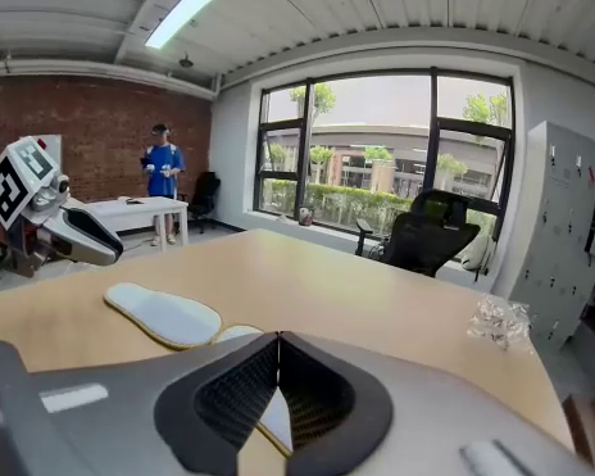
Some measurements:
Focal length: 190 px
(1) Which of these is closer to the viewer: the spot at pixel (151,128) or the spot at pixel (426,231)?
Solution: the spot at pixel (426,231)
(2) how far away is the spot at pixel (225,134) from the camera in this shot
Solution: approx. 10.0 feet
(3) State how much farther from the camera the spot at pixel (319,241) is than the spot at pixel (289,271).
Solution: approx. 6.4 feet
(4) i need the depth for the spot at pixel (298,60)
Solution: approx. 6.5 feet
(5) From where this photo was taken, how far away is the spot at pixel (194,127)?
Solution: approx. 9.6 feet
